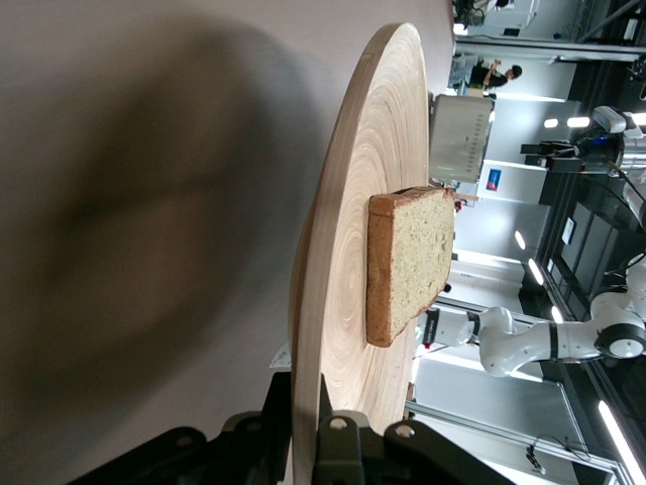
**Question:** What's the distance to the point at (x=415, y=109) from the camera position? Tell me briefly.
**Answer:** Looks like 29.0 cm.

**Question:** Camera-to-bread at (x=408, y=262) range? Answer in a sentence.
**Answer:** The bread at (x=408, y=262) sits about 26.4 cm away.

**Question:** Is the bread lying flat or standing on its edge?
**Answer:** The bread is lying flat.

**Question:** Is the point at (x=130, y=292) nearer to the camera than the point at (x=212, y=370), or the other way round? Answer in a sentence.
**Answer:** The closer one is the point at (x=130, y=292).

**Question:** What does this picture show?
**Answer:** A sideways view from a gripper camera shows bread on a round wooden board on a table, with white robot arms and a bright indoor workspace in the background.

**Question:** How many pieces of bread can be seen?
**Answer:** There is one piece of bread.

